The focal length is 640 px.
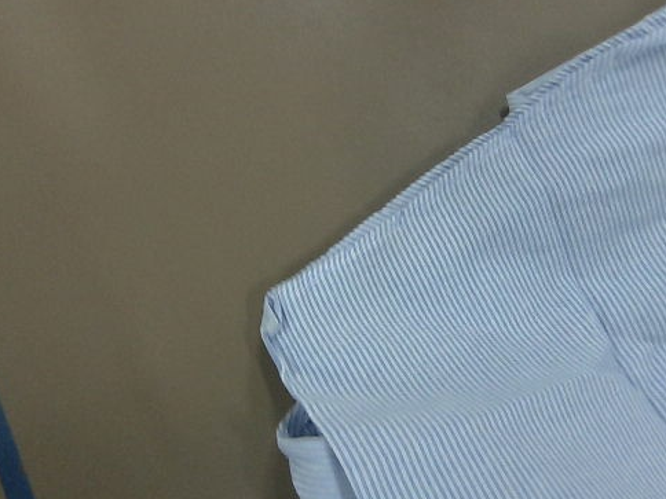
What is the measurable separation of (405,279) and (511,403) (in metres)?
0.063

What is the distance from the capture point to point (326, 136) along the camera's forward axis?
1.001 feet

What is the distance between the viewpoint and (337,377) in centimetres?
25.6

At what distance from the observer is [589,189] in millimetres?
280

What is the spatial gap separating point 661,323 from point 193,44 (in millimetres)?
250

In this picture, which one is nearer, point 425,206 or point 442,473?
point 442,473

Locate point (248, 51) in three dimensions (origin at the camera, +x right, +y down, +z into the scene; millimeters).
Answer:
(-42, -99, 316)

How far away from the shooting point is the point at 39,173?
292 mm

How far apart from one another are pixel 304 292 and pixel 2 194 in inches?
5.77

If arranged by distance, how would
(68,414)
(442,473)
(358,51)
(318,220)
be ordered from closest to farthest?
(442,473) → (68,414) → (318,220) → (358,51)

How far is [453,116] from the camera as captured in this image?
311 mm

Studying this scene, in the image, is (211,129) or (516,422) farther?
(211,129)

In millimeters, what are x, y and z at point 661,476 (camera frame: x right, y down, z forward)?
(126, 87, 250)

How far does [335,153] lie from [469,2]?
113 mm

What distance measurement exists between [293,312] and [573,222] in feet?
0.417

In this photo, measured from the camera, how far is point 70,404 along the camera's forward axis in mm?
263

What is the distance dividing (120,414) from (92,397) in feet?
0.045

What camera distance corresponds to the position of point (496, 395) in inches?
9.99

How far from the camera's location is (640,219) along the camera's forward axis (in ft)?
0.933

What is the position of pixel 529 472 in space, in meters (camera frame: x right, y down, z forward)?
(0.072, 0.082, 0.241)

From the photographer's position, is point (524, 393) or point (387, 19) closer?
point (524, 393)

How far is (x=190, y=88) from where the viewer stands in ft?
1.012

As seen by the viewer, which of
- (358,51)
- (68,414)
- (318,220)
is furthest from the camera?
(358,51)
